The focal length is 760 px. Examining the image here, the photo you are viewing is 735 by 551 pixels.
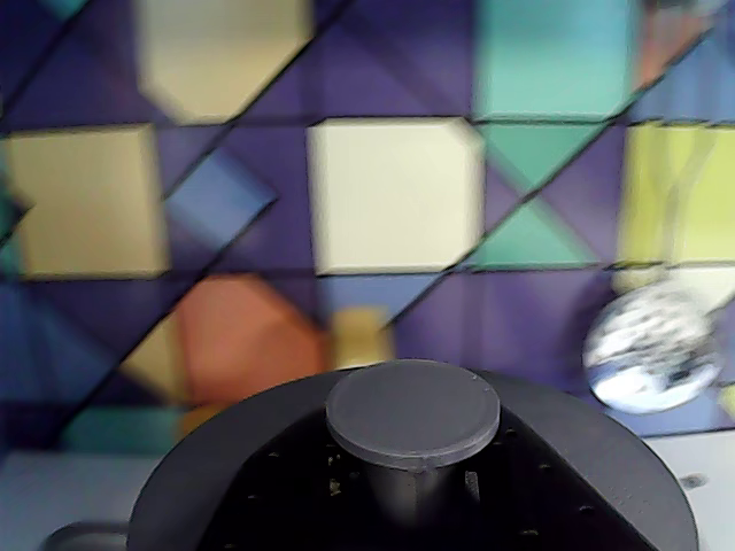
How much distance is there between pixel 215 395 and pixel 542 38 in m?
0.197

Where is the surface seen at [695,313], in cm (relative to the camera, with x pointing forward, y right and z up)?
(30.9, 12.6, -1.8)

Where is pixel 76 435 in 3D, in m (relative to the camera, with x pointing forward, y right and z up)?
(0.325, -0.141, -0.073)

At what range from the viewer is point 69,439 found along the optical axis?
1.067 feet

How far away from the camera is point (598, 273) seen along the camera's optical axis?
0.309 metres

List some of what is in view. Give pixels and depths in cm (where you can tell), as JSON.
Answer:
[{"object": "dark-gray lid", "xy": [231, 483]}, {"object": "strainer", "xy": [651, 350], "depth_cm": 31.1}]

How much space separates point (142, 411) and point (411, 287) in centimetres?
12.9

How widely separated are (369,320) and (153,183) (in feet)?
0.334

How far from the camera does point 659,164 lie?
0.294 meters

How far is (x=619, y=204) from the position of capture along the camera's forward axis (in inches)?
11.75

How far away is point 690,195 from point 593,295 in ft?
0.186

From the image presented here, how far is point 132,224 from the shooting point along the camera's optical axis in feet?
0.956

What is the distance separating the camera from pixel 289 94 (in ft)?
0.907

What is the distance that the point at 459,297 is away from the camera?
30.9 cm

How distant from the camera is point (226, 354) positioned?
314mm
